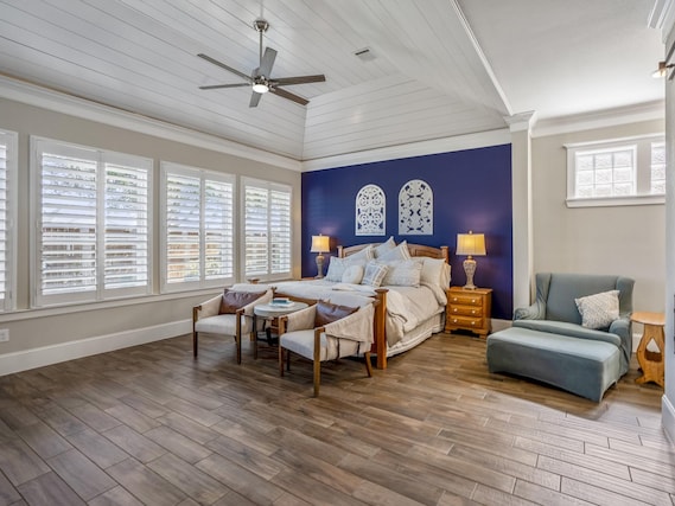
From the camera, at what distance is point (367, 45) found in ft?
13.7

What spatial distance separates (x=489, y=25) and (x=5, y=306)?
515cm

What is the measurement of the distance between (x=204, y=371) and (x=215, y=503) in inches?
81.0

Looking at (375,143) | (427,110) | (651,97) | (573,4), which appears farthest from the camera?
(375,143)

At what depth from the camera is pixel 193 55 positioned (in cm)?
426

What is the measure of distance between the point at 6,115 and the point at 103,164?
921mm

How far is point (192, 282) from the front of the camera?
540 cm

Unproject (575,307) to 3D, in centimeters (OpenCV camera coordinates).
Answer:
(266, 61, 388)

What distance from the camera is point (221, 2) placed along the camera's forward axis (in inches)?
137

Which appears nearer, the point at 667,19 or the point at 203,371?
the point at 667,19

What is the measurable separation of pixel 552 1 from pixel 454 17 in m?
0.62

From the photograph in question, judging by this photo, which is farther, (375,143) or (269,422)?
(375,143)

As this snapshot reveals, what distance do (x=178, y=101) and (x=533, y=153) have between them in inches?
190

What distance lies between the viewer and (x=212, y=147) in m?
5.65

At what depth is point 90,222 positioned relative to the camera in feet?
14.1

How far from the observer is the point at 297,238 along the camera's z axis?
7.27 meters

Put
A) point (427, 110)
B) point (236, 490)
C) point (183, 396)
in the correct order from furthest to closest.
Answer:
point (427, 110)
point (183, 396)
point (236, 490)

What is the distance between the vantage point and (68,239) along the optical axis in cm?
415

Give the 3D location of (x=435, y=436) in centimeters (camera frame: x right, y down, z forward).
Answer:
(68, 126, 242)

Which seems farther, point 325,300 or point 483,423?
point 325,300

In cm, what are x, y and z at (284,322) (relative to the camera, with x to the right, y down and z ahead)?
(-54, 71, 364)

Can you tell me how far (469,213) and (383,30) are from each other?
2995 mm

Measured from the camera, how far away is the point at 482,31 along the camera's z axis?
2.73 meters
